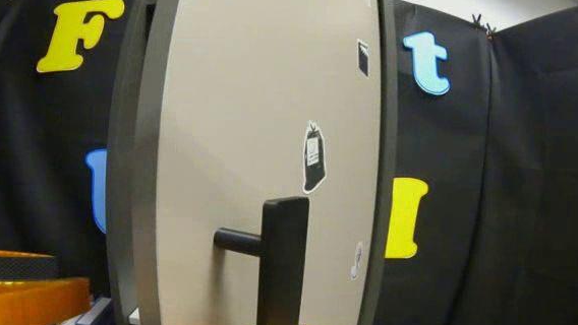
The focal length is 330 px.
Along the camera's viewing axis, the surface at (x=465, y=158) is 102 cm out.
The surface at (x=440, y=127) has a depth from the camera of 101 cm.
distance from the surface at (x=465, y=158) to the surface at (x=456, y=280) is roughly 50 cm
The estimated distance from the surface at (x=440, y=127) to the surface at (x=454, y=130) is 6 cm.
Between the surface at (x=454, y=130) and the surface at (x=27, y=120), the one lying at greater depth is the surface at (x=454, y=130).
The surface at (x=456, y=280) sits 101 cm from the camera.
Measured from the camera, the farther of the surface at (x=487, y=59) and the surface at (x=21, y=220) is the surface at (x=487, y=59).
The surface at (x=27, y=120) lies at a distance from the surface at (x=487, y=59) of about 161 cm.
